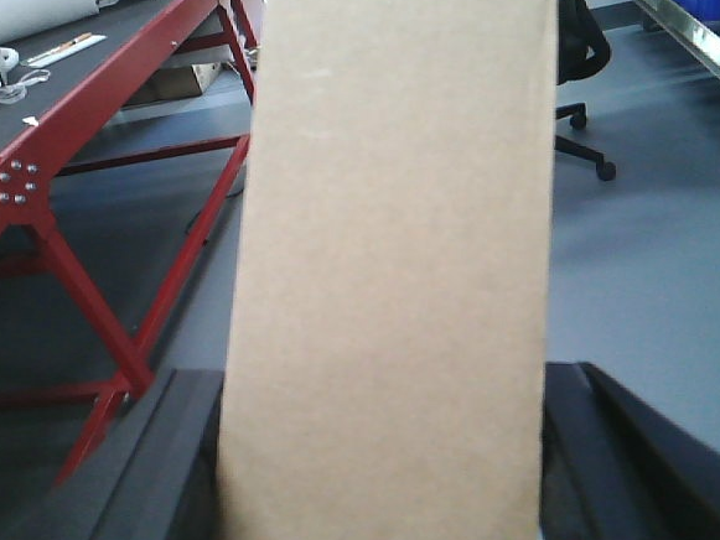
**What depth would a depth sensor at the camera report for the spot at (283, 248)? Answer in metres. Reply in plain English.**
Maybe 0.09m.

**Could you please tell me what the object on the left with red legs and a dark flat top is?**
It is a table with a red frame.

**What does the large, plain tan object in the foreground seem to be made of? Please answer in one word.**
Cardboard

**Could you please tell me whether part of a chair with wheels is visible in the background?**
Yes, part of a black chair with wheels is visible in the background.

